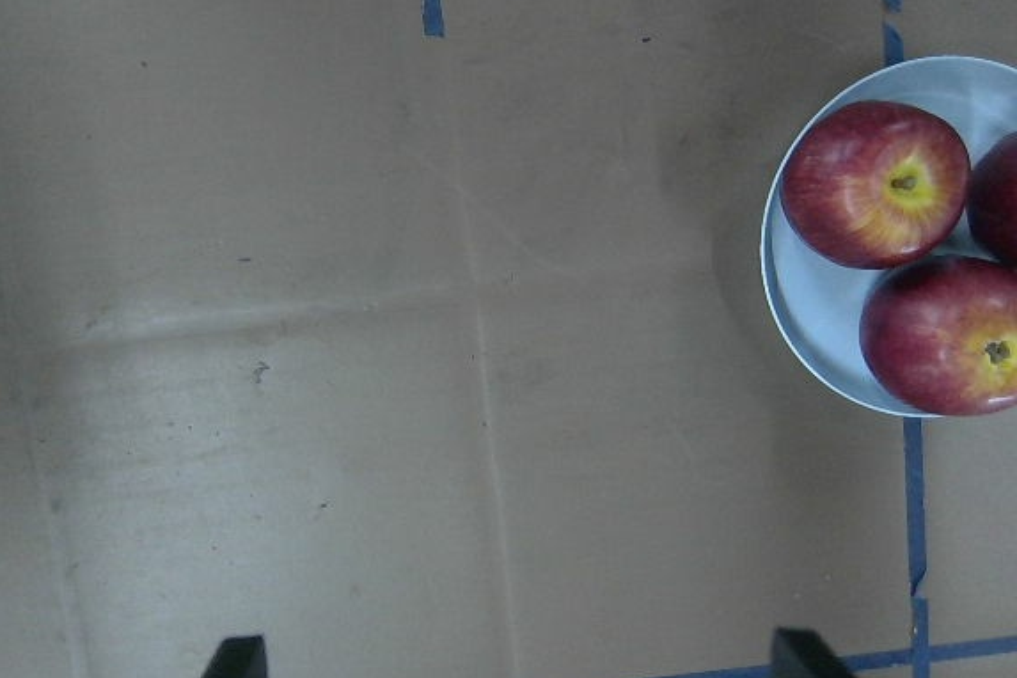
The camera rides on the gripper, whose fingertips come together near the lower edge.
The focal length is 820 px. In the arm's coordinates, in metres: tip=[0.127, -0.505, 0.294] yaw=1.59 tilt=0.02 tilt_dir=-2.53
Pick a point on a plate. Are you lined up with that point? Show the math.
Plate: pixel (803, 311)
Spot straight below the gripper: (484, 422)
Error right in the picture ≈ 0.171 m
Error up in the picture ≈ 0.059 m
Picture right, in the arm's axes = (cos(yaw), sin(yaw)) = (cos(1.59), sin(1.59)) = (-0.019, 1.000)
Picture up, in the arm's axes = (-sin(yaw), cos(yaw)) = (-1.000, -0.019)
Move = error right × picture right + error up × picture up = 0.171 × (-0.019, 1.000) + 0.059 × (-1.000, -0.019) = (-0.062, 0.170) m
Goal = tip + move = (0.127, -0.505) + (-0.062, 0.170) = (0.065, -0.335) m
Distance to move = √((-0.062)² + 0.170²) = 0.181 m
Lined up (within 0.02 m)? 0.181 ≥ 0.02, so no
